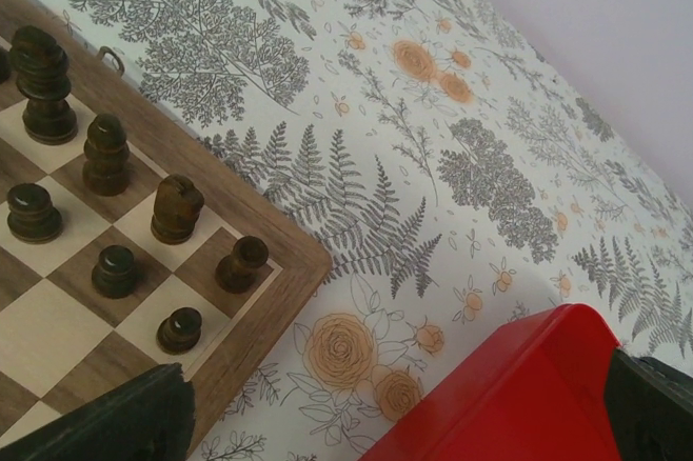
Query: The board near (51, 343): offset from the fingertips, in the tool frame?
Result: 5.0 inches left, 1.3 inches down, 2.0 inches forward
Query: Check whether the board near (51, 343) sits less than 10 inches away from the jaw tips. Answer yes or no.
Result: Yes
